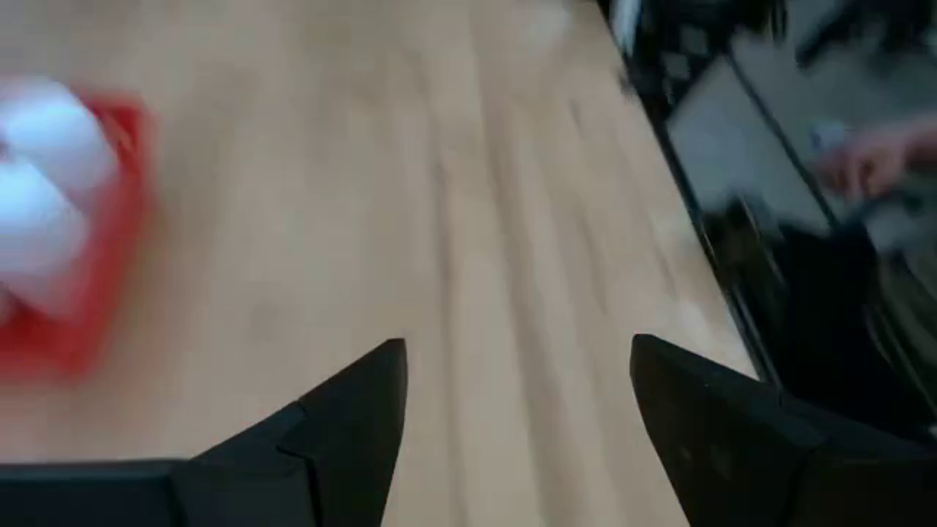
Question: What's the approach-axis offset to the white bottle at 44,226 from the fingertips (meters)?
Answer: 0.09 meters

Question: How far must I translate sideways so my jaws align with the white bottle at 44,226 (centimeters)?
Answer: 19 centimeters left

